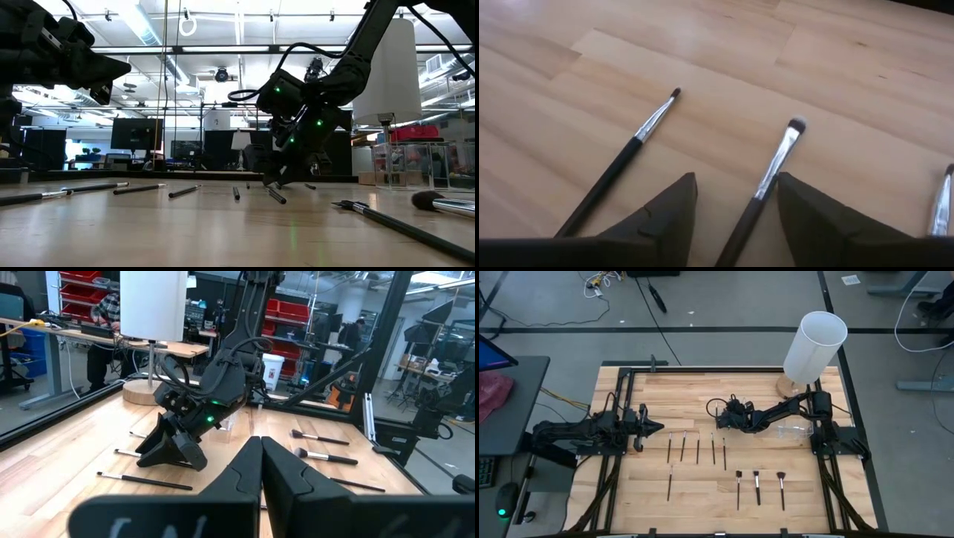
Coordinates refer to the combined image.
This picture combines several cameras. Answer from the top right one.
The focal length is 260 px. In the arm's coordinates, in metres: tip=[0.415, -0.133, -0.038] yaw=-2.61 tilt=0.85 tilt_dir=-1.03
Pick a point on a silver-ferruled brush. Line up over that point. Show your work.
Silver-ferruled brush: at (767, 183)
Where the gripper would land: (738, 185)
Offset right in the picture ≈ 0.007 m
Offset up in the picture ≈ -0.009 m
Picture right, in the arm's axes = (cos(yaw), sin(yaw)) = (cos(-2.61), sin(-2.61)) = (-0.862, -0.507)
Picture up, in the arm's axes = (-sin(yaw), cos(yaw)) = (0.507, -0.862)
Move = offset right × picture right + offset up × picture up = 0.007 × (-0.862, -0.507) + (-0.009) × (0.507, -0.862) = (-0.011, 0.004) m
Target = tip + move = (0.415, -0.133) + (-0.011, 0.004) = (0.404, -0.129) m
Distance to move = √((-0.011)² + 0.004²) = 0.012 m
Already lined up (within 0.02 m)? 0.012 < 0.02, so yes
